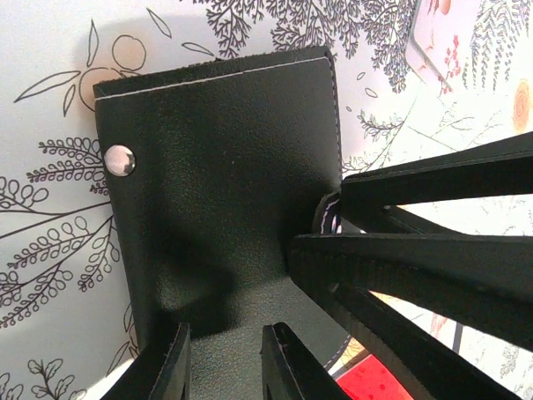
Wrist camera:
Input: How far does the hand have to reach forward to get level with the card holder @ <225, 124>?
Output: 2.2 centimetres
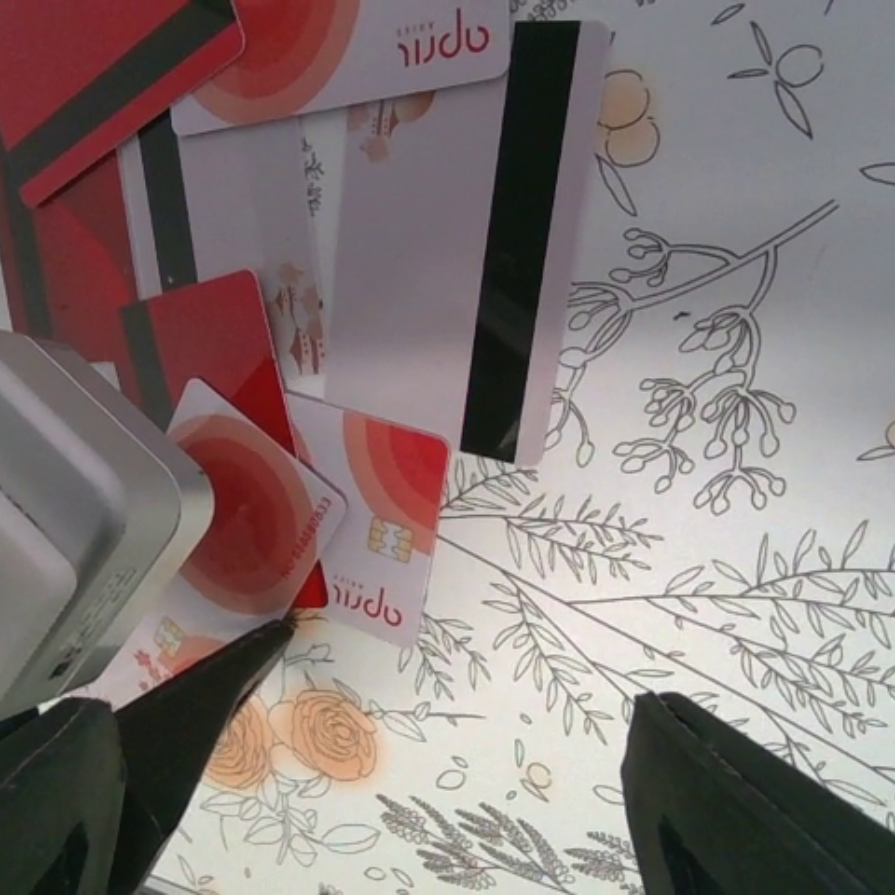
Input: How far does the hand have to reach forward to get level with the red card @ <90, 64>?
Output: 15.3 centimetres
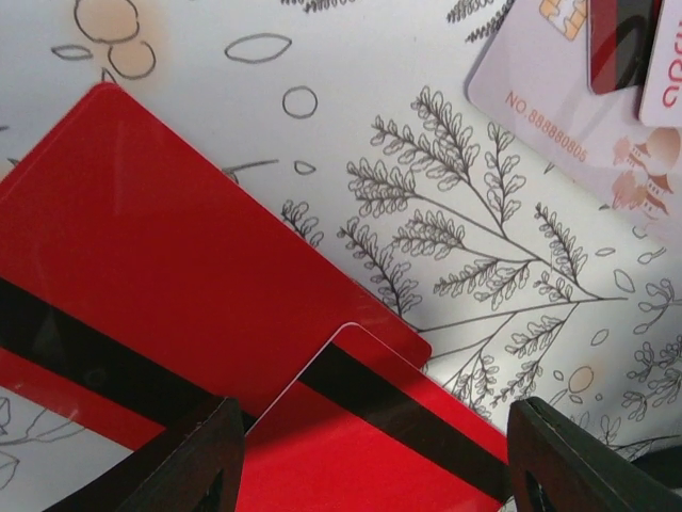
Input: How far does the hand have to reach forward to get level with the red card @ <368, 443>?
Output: 1.1 centimetres
